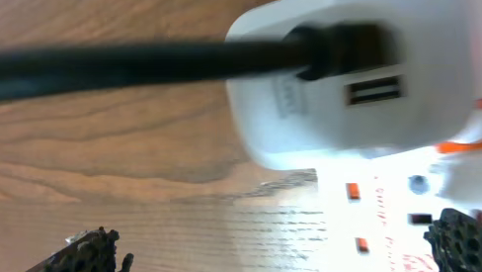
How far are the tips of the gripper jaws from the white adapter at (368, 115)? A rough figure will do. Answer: Approx. 2 in
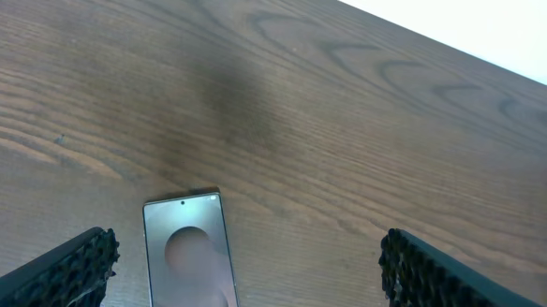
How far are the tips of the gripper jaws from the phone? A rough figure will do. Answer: Approx. 8 in
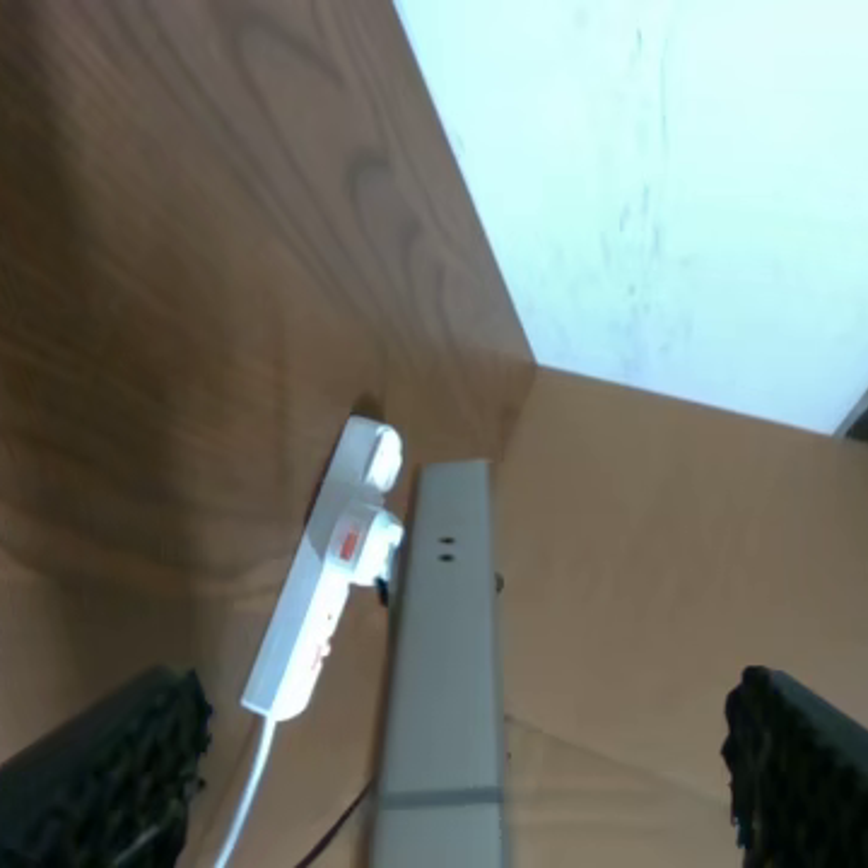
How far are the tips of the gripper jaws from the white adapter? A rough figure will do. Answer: Approx. 16 in
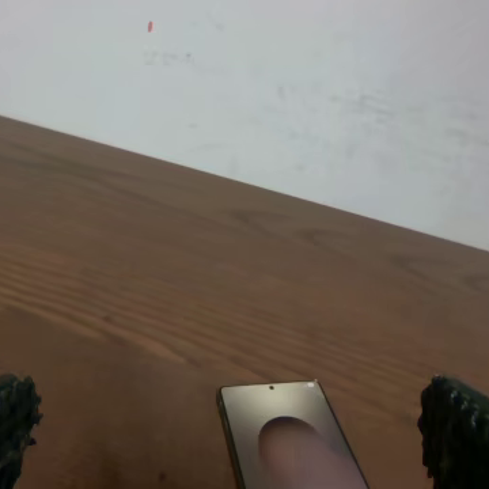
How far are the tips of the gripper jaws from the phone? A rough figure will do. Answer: Approx. 8 in
